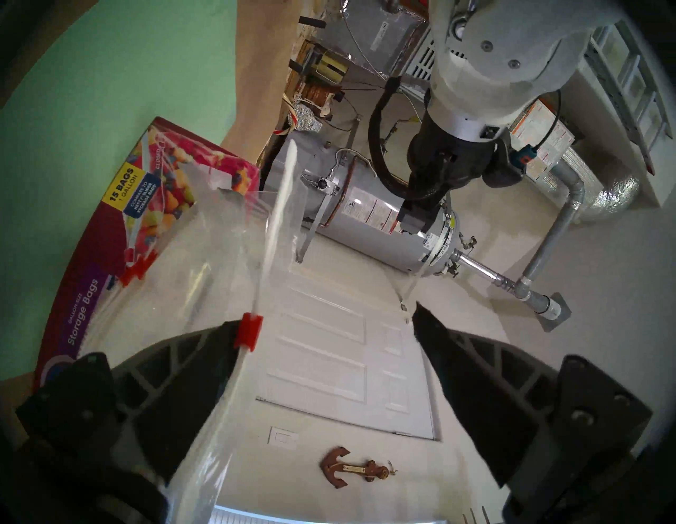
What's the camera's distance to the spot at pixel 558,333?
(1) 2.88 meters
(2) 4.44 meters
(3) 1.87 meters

(3) 1.87 meters

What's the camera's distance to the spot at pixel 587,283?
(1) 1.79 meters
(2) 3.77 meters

(1) 1.79 meters

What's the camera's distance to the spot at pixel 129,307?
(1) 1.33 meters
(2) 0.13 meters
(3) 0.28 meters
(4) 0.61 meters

(2) 0.13 meters

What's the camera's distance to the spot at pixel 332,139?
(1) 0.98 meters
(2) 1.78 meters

(2) 1.78 meters

